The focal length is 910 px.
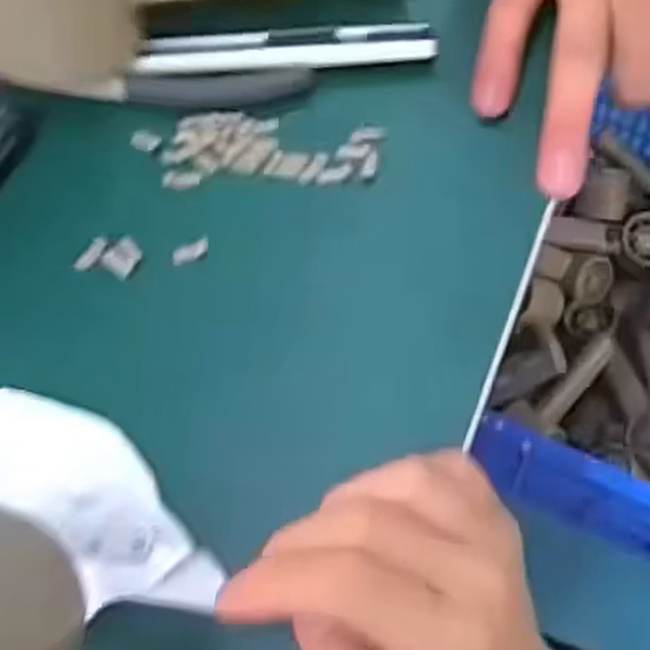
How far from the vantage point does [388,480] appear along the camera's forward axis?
27.8 cm

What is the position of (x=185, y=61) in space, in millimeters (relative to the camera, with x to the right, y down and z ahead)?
(-53, -102, 356)

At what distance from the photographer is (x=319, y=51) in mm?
352

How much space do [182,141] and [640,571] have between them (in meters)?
0.755

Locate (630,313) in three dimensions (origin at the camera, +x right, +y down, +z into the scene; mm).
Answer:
(328, -12, 948)

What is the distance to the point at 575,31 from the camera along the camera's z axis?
324mm

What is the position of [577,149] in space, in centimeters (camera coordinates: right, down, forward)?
(9.3, -6.5, 32.2)

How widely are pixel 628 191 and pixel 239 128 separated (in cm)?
68.7

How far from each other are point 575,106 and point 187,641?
0.220m

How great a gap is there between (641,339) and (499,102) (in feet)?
2.163

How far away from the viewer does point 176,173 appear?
348 millimetres

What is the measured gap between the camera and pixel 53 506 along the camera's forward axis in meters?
0.316

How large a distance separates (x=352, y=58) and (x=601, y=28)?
0.318 ft

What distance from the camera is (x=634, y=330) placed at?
937mm

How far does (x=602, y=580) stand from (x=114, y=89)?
2.530ft

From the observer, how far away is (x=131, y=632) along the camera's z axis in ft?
0.973

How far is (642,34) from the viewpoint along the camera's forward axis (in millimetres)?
330

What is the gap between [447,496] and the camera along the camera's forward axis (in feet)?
0.912
